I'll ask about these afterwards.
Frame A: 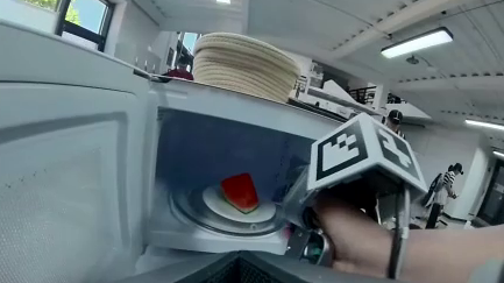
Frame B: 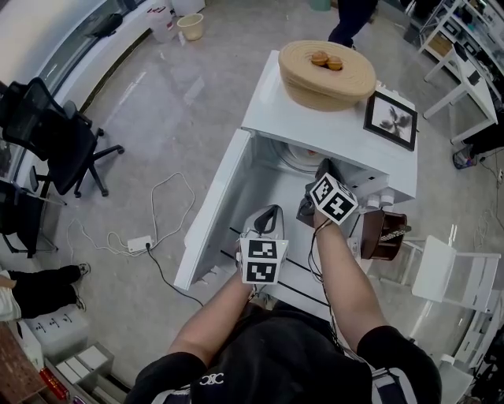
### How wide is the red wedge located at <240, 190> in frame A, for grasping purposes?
approximately 0.061 meters

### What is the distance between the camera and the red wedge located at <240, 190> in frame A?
approximately 0.349 meters

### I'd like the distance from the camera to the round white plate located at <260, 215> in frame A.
approximately 0.337 meters

